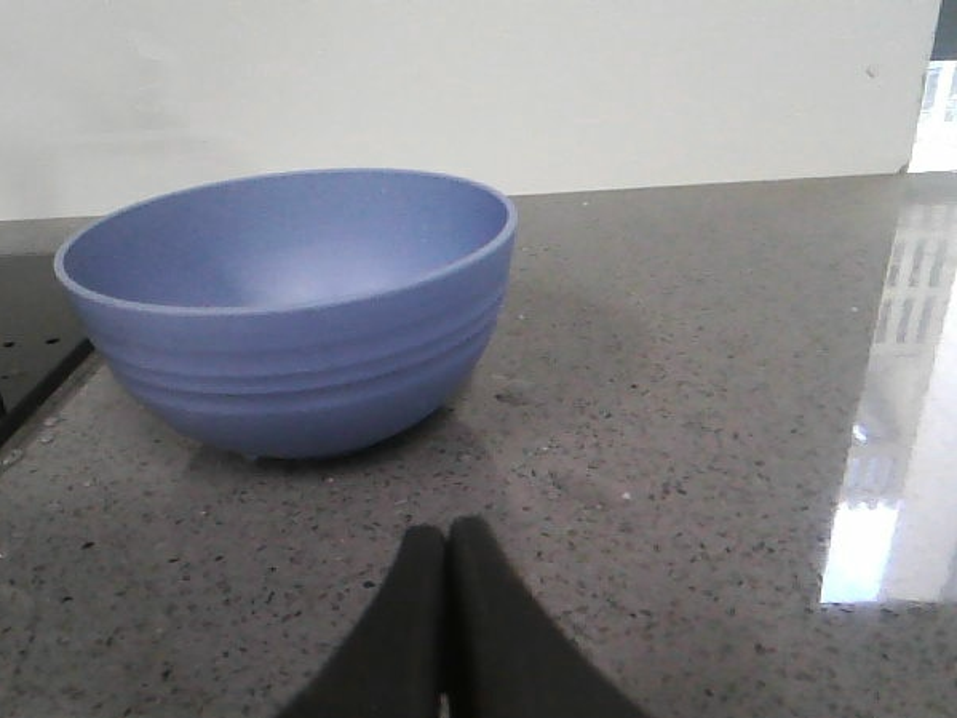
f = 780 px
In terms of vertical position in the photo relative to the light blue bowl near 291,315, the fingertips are further down.
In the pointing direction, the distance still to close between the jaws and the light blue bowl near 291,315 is 0.091 m.
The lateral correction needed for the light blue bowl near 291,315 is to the left.
